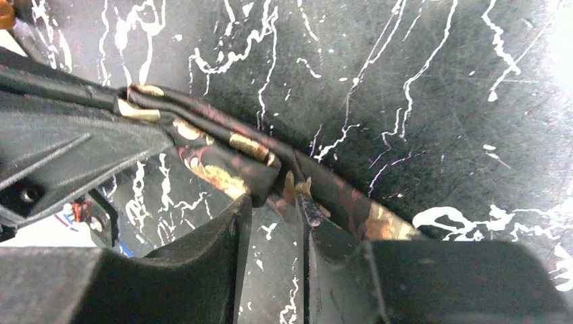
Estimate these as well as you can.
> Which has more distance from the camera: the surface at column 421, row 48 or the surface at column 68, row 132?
The surface at column 68, row 132
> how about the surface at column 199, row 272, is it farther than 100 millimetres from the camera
No
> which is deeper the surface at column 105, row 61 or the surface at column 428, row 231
The surface at column 105, row 61
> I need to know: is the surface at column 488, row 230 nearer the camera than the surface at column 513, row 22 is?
No
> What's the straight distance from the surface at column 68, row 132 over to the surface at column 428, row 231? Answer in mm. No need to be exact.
163 millimetres
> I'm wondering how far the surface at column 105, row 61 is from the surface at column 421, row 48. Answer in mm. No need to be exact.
214 millimetres
